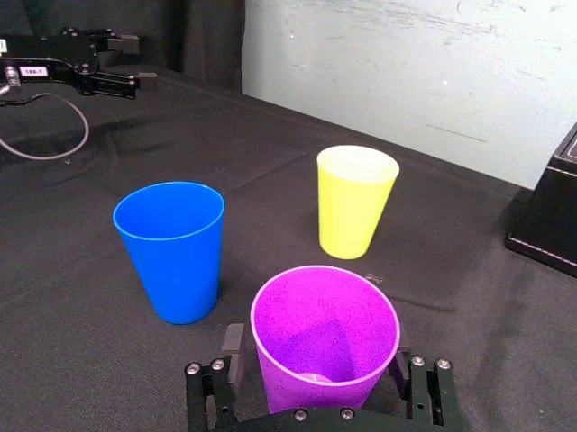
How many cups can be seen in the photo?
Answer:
There are three cups in the photo.
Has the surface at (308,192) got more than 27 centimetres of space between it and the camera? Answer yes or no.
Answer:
Yes.
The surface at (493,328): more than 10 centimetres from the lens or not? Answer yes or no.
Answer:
Yes.
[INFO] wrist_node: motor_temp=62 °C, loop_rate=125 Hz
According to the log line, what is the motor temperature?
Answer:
The motor temperature is 62 °C.
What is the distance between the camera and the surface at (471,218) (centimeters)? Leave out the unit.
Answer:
37.2
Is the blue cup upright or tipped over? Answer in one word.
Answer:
Upright
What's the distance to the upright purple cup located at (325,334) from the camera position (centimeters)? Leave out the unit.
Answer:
19.7
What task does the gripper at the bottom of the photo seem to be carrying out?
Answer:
It seems to be grasping or placing a purple cup, perhaps to sort or stack cups.
